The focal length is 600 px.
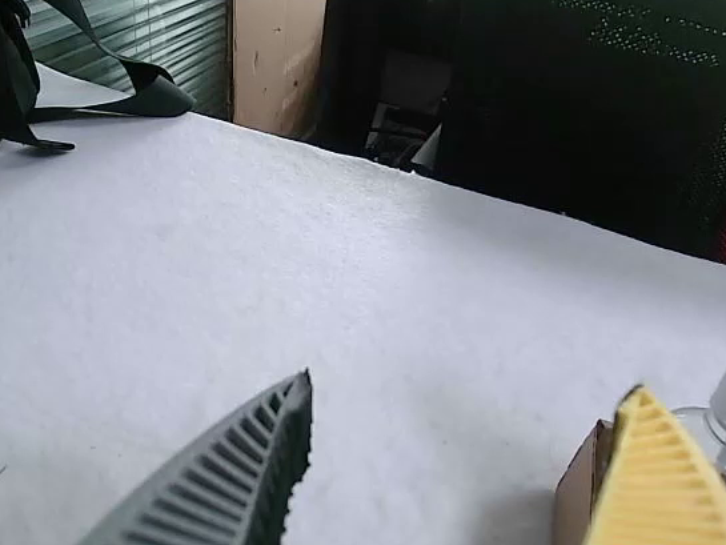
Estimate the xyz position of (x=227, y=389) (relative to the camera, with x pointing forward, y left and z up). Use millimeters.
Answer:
(300, 68, -58)

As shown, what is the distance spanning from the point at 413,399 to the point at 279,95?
3.388ft

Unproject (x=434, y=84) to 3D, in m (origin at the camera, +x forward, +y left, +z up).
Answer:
(1.848, -0.223, 0.582)

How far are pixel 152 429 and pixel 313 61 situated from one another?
4.083ft

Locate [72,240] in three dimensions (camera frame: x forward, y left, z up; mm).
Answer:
(366, 177, 20)

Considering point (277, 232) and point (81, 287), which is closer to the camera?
point (81, 287)

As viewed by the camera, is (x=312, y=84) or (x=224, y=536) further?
(x=312, y=84)

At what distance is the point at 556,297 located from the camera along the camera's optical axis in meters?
0.399

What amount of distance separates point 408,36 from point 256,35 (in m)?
0.851

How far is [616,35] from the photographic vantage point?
48.3 cm

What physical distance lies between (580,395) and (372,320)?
123 millimetres

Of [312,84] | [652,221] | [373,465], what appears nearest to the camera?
[373,465]

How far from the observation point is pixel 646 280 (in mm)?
431

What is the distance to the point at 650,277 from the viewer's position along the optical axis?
434 mm

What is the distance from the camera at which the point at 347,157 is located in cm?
49.7

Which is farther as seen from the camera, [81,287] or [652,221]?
[652,221]

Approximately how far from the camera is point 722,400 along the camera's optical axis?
0.187 m

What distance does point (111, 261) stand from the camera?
0.357m

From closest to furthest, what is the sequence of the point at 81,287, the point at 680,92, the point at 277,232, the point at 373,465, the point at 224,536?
the point at 224,536, the point at 373,465, the point at 81,287, the point at 277,232, the point at 680,92

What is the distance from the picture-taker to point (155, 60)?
2.794ft

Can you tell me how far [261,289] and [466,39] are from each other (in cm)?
34.3

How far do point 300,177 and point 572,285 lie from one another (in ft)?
0.702

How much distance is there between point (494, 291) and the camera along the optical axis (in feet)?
1.295
